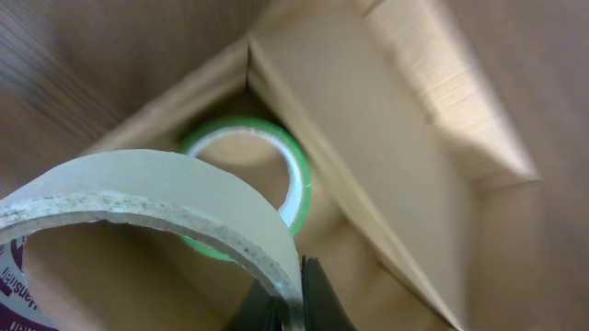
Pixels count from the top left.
The spot at pixel 355,244 sits 0.254 m from the camera.
The camera is separated from the spot at pixel 62,42 by 0.204 m.
Subtracting the depth of the spot at pixel 295,22 from that of the spot at pixel 52,139 gives 0.054 m.
